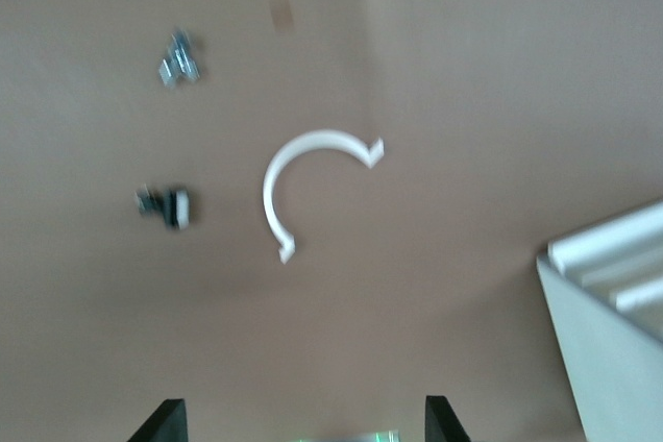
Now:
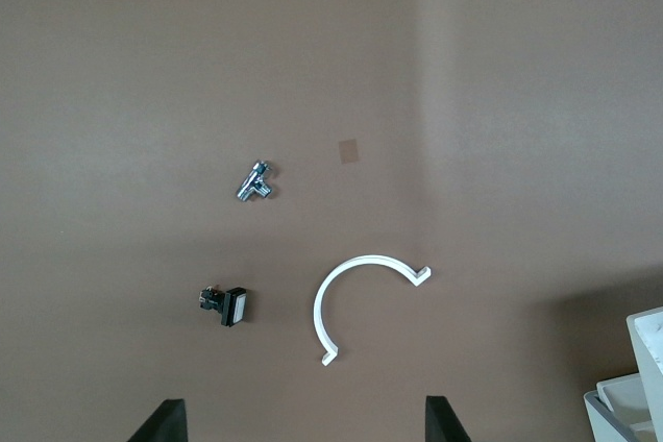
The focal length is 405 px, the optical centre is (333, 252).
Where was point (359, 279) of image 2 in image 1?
[309, 165]
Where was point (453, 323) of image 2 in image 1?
[411, 200]
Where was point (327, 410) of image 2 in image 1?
[290, 305]
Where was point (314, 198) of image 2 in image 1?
[249, 73]
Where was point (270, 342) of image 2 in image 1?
[221, 241]
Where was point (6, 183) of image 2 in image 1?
out of view
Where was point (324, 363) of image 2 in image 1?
[282, 257]
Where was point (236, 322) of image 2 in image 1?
[180, 221]
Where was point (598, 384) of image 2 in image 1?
[549, 244]
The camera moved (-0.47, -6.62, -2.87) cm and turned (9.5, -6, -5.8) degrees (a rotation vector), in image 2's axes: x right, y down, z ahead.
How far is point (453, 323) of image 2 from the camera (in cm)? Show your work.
In image 1: (411, 200)
Lens distortion: small
Corrected for the turn = (411, 200) rotated by (-9.5, 6, 5.8) degrees = (457, 277)
Shift in y = 277 - 323 = -46 px
Pixels from centre = 277 - 252 = 25 px
Depth = (focal length * move down - pixels from centre * move ahead) / shift = (405 * (-6.62) - 25 * (-2.87)) / (-46) = (-2681.1 - (-71.75)) / (-46) = -2609.35 / (-46) = 56.7 cm
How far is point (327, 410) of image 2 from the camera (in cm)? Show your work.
In image 1: (290, 305)
Lens distortion: small
Corrected for the turn = (290, 305) rotated by (-9.5, 6, 5.8) degrees = (323, 372)
Shift in y = 372 - 410 = -38 px
Pixels from centre = 372 - 252 = 120 px
Depth = (focal length * move down - pixels from centre * move ahead) / shift = (405 * (-6.62) - 120 * (-2.87)) / (-38) = (-2681.1 - (-344.4)) / (-38) = -2336.7 / (-38) = 61.5 cm
